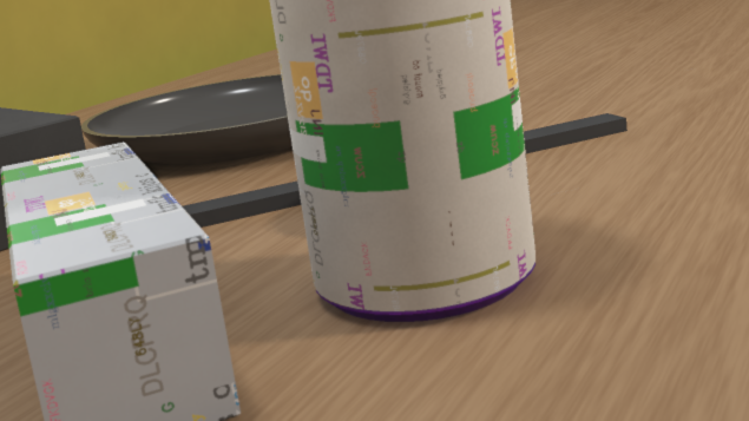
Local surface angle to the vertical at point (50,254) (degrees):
90°
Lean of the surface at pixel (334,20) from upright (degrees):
0°
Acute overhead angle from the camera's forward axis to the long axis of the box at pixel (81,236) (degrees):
20°
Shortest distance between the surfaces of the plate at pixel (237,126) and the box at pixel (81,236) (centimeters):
11 cm
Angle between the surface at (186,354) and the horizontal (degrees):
90°
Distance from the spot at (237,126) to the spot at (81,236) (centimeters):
22 cm
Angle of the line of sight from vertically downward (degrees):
73°
